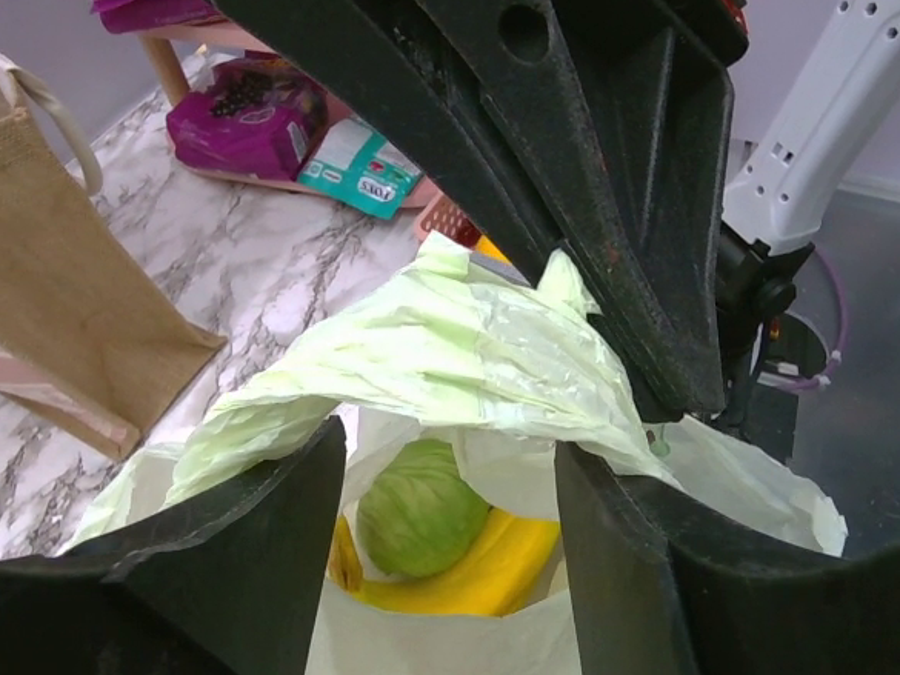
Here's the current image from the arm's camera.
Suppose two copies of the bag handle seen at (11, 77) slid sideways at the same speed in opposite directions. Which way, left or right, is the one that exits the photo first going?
left
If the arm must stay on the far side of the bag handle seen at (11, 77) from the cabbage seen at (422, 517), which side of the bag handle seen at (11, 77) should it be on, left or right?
left
